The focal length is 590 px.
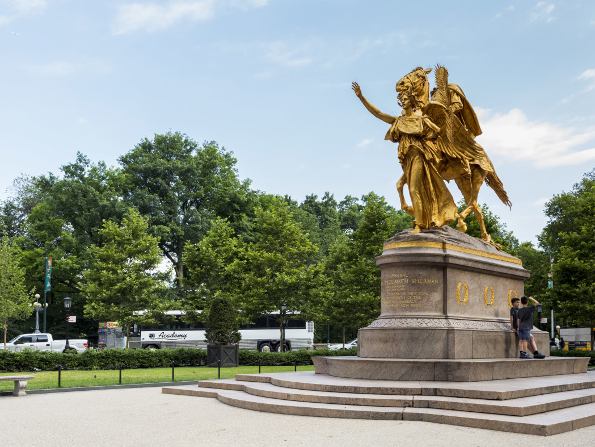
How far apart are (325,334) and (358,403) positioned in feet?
194

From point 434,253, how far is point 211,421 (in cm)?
631

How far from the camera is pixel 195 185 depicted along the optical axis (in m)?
50.2

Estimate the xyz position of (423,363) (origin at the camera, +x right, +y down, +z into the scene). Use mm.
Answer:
(2438, 2700, 11251)

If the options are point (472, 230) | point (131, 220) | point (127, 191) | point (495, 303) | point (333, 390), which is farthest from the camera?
point (127, 191)

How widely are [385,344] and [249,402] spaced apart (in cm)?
347

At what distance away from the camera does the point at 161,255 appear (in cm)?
3997

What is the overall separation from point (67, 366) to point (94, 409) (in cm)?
1283

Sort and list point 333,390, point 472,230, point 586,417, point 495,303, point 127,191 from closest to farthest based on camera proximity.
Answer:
1. point 586,417
2. point 333,390
3. point 495,303
4. point 472,230
5. point 127,191

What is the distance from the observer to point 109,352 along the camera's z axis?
24.8 metres

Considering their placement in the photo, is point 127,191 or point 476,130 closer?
point 476,130

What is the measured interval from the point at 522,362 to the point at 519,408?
4.46m

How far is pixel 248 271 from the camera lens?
37632mm

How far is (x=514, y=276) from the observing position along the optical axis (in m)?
16.0

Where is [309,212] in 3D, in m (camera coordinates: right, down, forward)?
(1.46, -1.32, 71.55)

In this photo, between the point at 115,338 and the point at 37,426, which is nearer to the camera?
the point at 37,426

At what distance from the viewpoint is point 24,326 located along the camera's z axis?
5202 centimetres

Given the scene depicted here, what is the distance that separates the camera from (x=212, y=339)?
26.5m

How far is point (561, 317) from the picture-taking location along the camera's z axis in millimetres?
33702

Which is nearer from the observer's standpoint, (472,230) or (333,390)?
(333,390)

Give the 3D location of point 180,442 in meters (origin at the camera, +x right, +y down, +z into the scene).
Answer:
(-1.57, 2.93, 7.91)

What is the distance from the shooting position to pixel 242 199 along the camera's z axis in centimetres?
5164

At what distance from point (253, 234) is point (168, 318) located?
37.4ft
